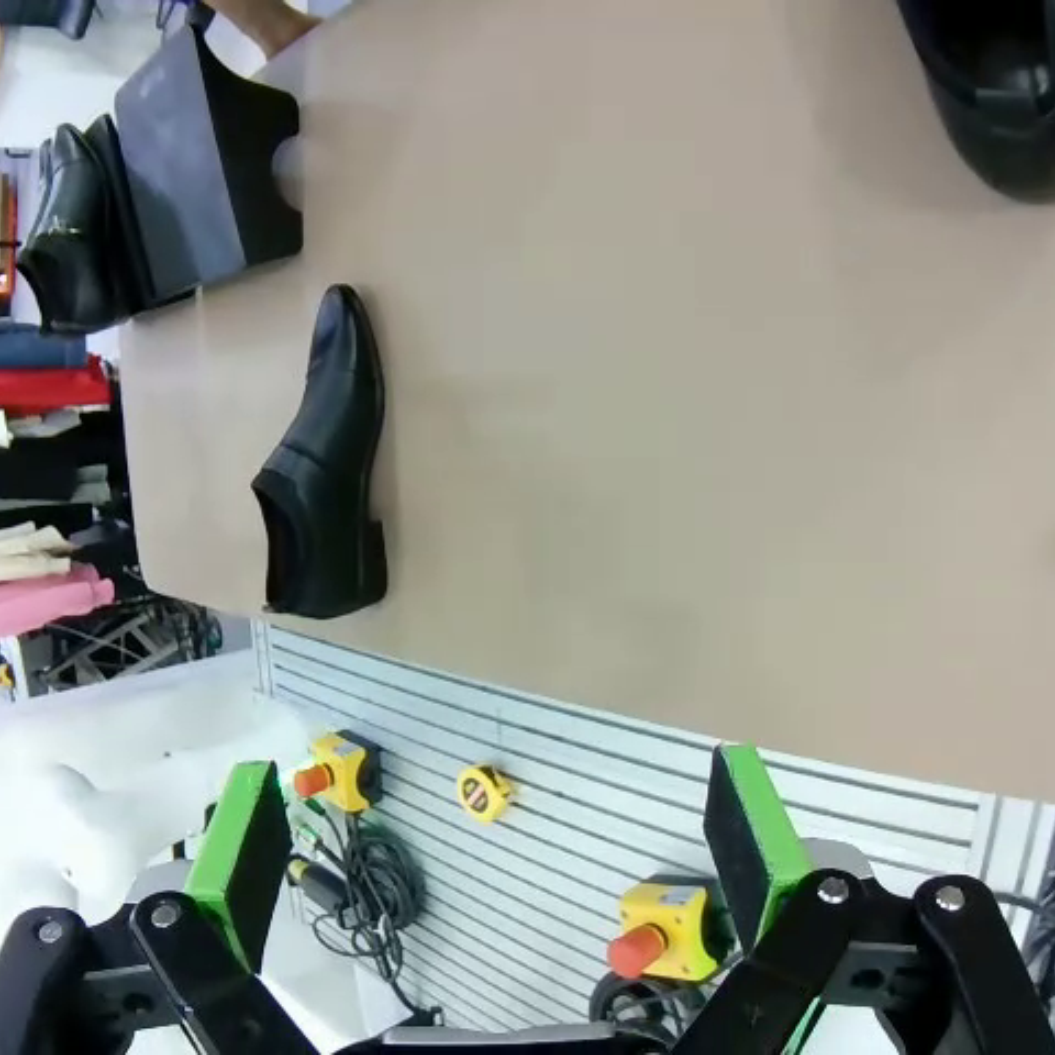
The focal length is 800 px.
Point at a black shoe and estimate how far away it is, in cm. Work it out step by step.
Position in the image: (315, 478)
Edge pixels: (317, 317), (320, 618)
Apparent size = √((320 − 317)² + (618 − 317)²) = 301 px
Actual size ≈ 25.0 cm
Distance = focal length × actual size / apparent size = 800 × 25.0 / 301 = 66.4 cm
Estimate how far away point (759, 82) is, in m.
0.37
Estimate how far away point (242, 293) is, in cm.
78.3
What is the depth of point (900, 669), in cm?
37.4
